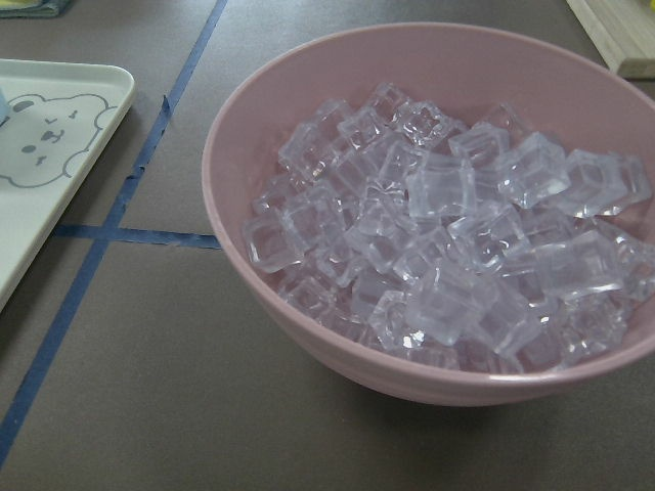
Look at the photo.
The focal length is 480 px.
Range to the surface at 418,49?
25.7 centimeters
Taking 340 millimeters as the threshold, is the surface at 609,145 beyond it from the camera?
no
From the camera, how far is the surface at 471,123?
26.7 centimeters
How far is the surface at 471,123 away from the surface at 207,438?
21.3 centimeters
